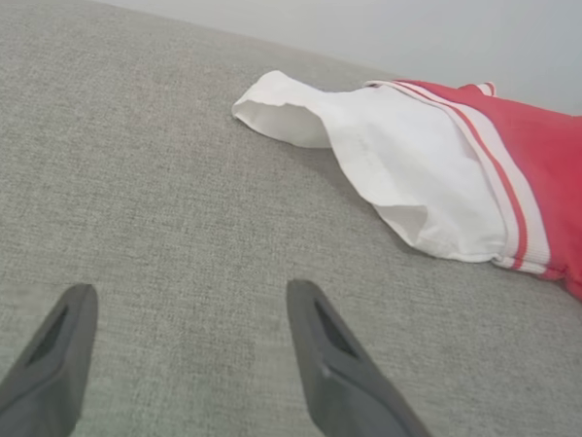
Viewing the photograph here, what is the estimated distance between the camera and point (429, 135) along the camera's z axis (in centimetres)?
23.0

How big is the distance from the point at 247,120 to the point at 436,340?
13.5cm

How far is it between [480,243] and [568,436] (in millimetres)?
78

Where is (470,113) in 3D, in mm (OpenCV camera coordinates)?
(88, -52, 261)

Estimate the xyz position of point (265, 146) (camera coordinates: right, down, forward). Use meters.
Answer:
(-0.013, -0.035, 0.238)

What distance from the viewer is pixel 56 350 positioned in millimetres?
75

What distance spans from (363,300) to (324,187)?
2.49 inches

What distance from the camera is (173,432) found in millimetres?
128

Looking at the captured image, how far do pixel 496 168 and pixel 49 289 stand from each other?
0.195m

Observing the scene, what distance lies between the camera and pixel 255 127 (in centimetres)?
24.4

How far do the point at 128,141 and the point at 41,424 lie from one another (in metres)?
0.163

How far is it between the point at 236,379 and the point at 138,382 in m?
0.030

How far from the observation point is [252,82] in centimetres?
29.2

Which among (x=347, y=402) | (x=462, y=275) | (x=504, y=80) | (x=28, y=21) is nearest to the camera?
(x=347, y=402)

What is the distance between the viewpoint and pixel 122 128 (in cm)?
21.6

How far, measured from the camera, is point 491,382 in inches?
6.95

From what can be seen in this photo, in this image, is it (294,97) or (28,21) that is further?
(28,21)

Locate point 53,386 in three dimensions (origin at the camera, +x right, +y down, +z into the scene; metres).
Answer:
(-0.038, 0.027, 0.070)

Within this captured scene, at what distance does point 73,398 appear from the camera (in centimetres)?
7.5

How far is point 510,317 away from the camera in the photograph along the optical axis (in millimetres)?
202

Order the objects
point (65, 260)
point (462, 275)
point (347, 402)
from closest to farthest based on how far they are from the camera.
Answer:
point (347, 402)
point (65, 260)
point (462, 275)

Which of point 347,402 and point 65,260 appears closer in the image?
point 347,402
